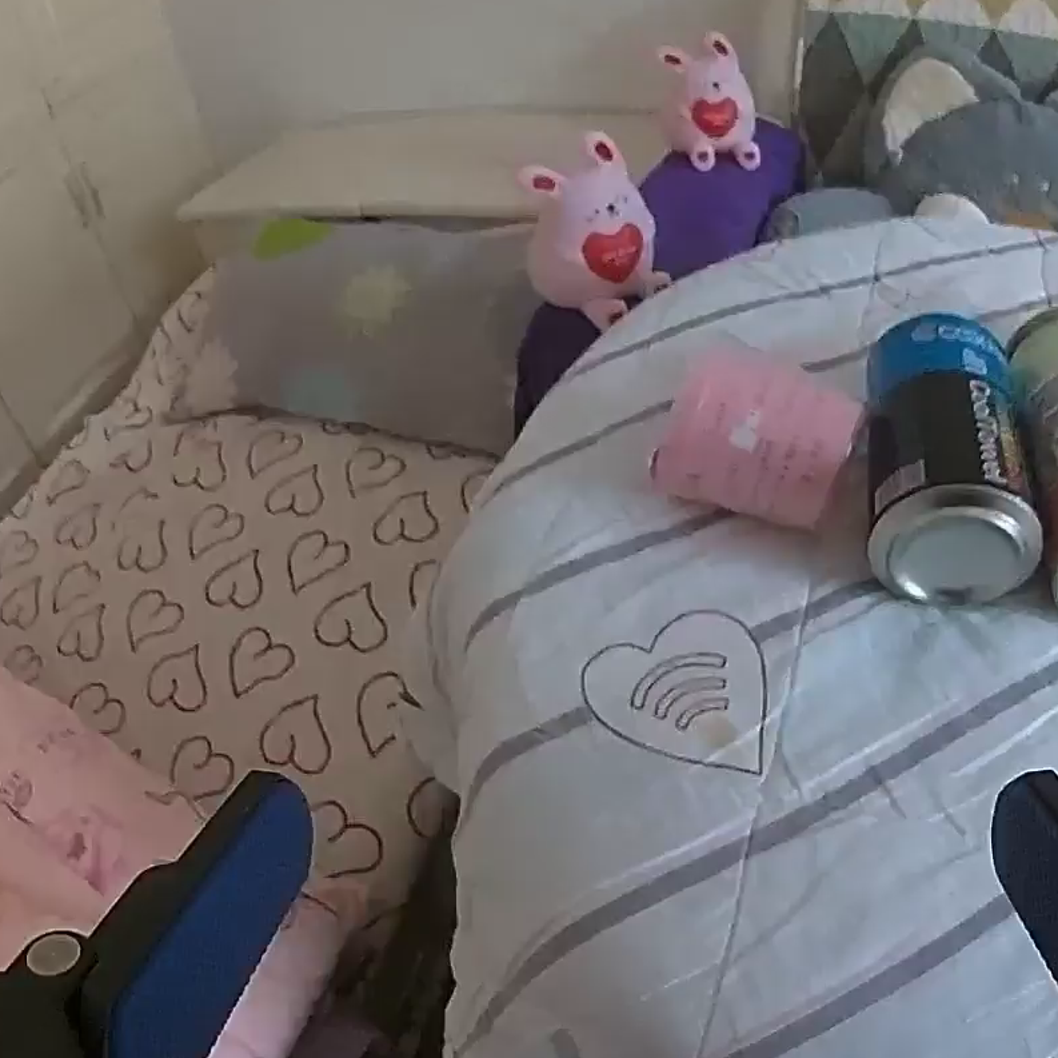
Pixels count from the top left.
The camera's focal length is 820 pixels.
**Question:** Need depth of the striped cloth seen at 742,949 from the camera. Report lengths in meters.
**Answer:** 0.218 m or so.

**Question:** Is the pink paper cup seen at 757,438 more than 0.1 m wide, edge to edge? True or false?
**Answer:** false

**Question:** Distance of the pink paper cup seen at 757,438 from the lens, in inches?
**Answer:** 11.6 in or so.

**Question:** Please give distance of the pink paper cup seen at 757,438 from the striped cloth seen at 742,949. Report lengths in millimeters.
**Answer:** Somewhere around 174 mm.

